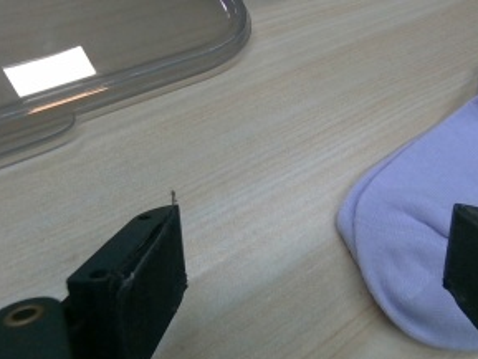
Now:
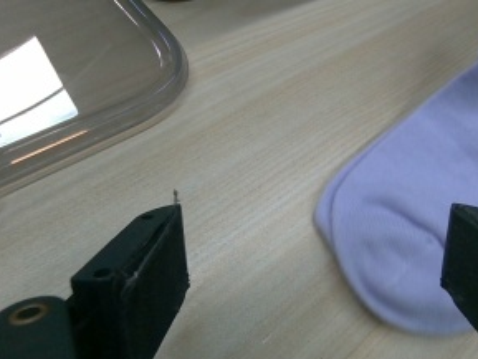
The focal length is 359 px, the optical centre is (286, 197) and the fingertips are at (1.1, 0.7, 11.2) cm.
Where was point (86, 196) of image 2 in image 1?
[155, 129]
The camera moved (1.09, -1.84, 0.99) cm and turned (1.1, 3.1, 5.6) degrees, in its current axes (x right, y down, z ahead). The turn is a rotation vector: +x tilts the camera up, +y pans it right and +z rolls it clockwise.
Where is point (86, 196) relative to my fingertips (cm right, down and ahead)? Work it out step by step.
Match in image 1: (155, 129)
Lens distortion: small
With the camera's turn undone = (155, 129) rotated by (-1.1, -3.1, -5.6) degrees = (127, 149)
Parallax in y = 149 - 196 = -47 px
Pixels from centre = 149 - 197 = -48 px
Depth = (focal length * move down - pixels from centre * move ahead) / parallax = (359 * (-1.84) - (-48) * 0.99) / (-47) = (-660.56 - (-47.52)) / (-47) = -613.04 / (-47) = 13.0 cm
Right of the camera = (x - centre x) * depth / focal length = (86 - 286) * 13.0 / 359 = -7.2 cm
Down from the camera = (y - centre y) * depth / focal length = (196 - 197) * 13.0 / 359 = 0.0 cm
Offset = (right, down, depth) - fingertips = (-7.2, 0.0, 13.0) - (1.1, 0.7, 11.2) = (-8.3, -0.7, 1.8) cm
Would closing now pinch that exact spot? no
